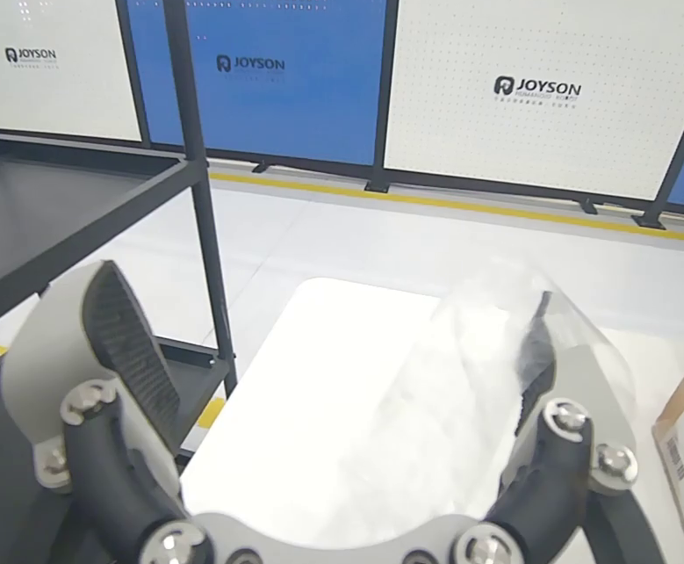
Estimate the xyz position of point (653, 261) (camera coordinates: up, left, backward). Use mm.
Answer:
(94, -1421, -1904)

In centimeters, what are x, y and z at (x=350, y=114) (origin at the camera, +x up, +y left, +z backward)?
(91.1, -4.8, -226.6)

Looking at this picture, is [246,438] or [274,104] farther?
[274,104]

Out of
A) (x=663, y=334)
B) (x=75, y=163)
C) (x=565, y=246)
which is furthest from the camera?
(x=565, y=246)

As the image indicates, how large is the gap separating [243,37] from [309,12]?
37.7 centimetres

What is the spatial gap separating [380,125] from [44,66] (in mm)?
2078

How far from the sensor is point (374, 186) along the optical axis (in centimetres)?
244.6

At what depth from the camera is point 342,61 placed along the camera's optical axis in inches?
84.01

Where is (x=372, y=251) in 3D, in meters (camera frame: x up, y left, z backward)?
(0.133, -0.136, -1.846)

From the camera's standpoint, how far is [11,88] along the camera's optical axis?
2511 mm

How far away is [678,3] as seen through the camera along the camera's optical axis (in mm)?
1737

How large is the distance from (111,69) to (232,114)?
76.1 cm

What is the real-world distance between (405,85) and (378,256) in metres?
0.970

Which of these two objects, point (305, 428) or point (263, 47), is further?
point (263, 47)

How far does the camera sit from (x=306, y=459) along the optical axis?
0.314 meters

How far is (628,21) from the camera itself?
5.970ft

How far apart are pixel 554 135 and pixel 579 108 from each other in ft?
0.542

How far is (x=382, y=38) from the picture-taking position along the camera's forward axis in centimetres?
204.5

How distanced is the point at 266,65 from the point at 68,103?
134.0 centimetres

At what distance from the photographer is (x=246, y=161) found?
2537 mm

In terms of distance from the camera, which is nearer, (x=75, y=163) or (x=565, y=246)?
(x=75, y=163)

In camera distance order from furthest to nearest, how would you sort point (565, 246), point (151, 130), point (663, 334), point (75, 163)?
1. point (151, 130)
2. point (565, 246)
3. point (663, 334)
4. point (75, 163)

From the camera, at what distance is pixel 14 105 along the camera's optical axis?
256.6 cm
